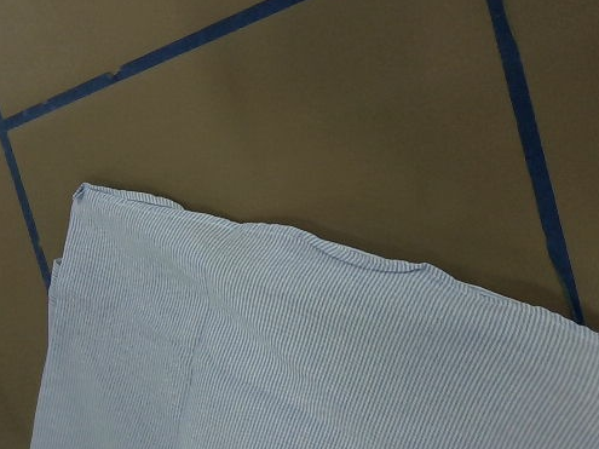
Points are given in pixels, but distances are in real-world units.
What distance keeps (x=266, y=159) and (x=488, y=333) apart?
177mm

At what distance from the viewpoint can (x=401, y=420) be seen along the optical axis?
364 millimetres

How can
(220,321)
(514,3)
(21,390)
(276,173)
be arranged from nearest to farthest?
(514,3), (276,173), (220,321), (21,390)

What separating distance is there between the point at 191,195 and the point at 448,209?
181mm

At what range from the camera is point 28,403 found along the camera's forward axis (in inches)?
20.01

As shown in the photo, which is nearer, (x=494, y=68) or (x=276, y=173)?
(x=494, y=68)

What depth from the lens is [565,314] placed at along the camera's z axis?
1.064ft

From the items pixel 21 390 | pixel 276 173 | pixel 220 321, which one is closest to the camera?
pixel 276 173

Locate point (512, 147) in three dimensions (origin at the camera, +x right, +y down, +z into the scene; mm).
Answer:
(120, -44, 318)

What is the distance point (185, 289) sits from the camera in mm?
409

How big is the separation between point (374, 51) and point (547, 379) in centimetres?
21.4

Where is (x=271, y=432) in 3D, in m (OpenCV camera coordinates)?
(-0.020, 0.151, 0.407)

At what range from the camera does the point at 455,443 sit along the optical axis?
351 millimetres

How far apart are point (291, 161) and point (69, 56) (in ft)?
0.650

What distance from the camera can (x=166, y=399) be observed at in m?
0.437

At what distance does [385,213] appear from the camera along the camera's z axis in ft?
1.161

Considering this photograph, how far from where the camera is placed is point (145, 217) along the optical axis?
405mm

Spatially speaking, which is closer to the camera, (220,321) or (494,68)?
(494,68)

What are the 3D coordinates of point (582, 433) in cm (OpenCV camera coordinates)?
(15.8, 11.7, 31.5)

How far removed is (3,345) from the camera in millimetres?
506

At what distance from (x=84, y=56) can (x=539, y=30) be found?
31.4 centimetres

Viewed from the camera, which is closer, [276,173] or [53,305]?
[276,173]

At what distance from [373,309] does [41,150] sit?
29.4 centimetres
